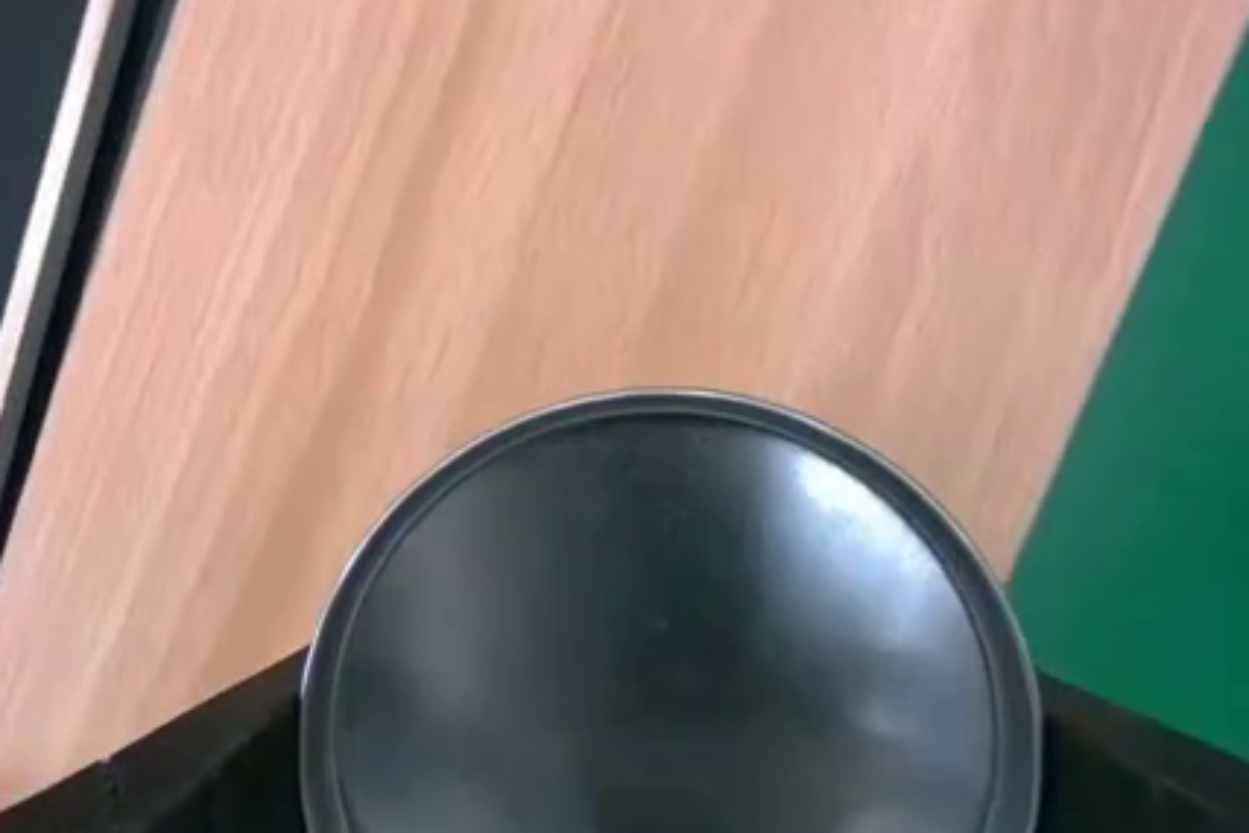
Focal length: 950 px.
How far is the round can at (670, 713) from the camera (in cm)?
8.4
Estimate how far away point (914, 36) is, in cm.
16.6
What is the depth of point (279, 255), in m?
0.185
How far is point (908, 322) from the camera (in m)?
0.169
